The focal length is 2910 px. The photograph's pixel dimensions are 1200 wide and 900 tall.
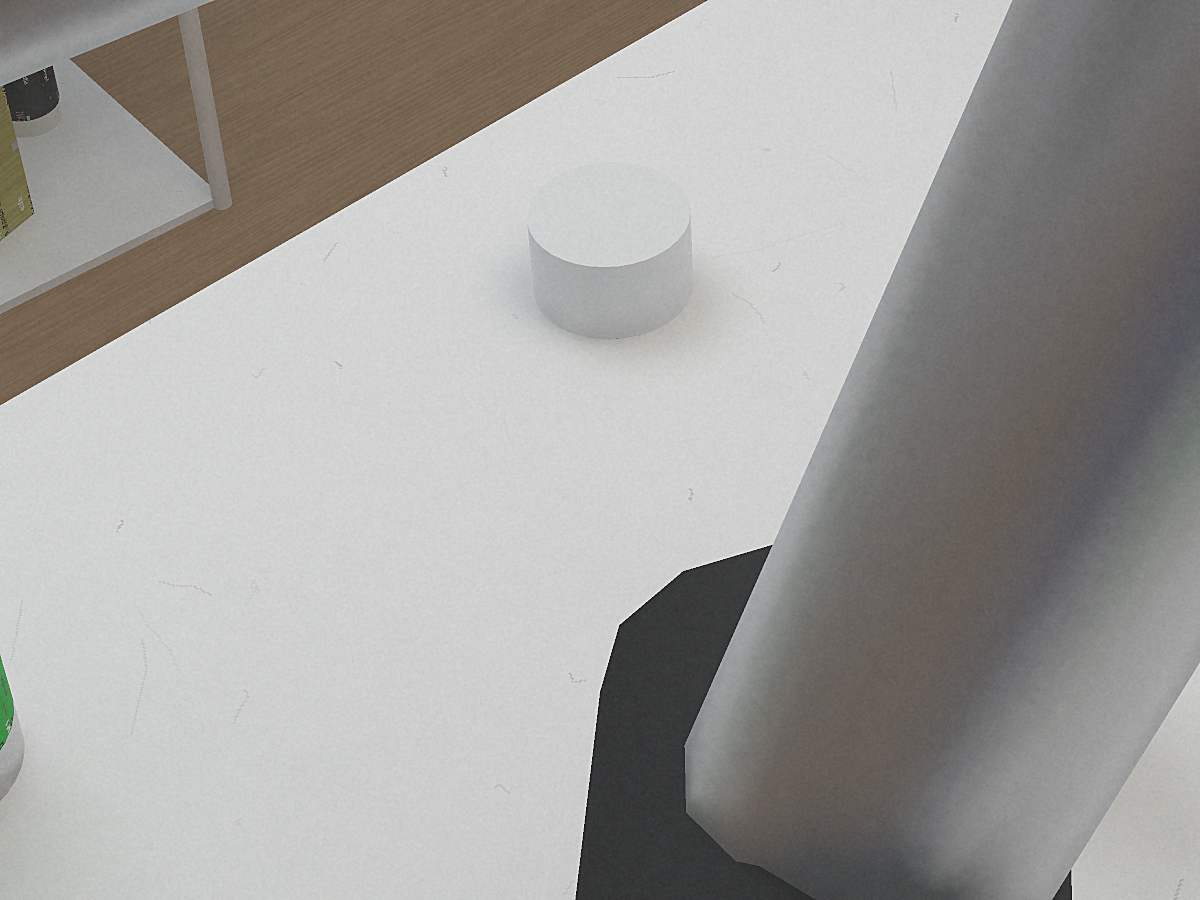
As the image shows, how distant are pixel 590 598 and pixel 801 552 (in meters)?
0.30

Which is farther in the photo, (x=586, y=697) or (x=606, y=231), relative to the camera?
(x=606, y=231)

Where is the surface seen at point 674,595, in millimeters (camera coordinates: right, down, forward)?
(15, 29, 581)

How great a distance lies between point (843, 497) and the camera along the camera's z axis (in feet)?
1.55

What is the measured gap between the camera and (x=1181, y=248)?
40.1 cm

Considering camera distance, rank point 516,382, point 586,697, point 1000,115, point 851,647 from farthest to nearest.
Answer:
point 516,382 > point 586,697 > point 851,647 > point 1000,115

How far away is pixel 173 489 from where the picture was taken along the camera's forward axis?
824mm

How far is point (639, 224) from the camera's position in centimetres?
85.3

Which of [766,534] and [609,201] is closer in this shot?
[766,534]

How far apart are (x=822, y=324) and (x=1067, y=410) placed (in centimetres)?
43.6

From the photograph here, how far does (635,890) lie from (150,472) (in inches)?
13.16

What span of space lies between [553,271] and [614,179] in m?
0.04

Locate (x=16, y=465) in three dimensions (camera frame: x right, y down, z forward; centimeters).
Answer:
(-16.8, 0.4, 83.4)

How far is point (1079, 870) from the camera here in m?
0.71

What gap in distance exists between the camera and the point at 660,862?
0.53 m

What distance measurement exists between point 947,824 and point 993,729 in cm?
2.6

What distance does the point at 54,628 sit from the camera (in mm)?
788

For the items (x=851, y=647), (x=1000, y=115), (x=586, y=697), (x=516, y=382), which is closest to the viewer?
(x=1000, y=115)

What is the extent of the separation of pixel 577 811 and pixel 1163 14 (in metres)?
0.39

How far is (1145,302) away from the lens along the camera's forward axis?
0.41 m

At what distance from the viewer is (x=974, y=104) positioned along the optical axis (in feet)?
1.42

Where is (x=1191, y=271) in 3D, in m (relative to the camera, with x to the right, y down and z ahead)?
(0.082, -0.025, 0.403)

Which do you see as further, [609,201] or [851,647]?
[609,201]
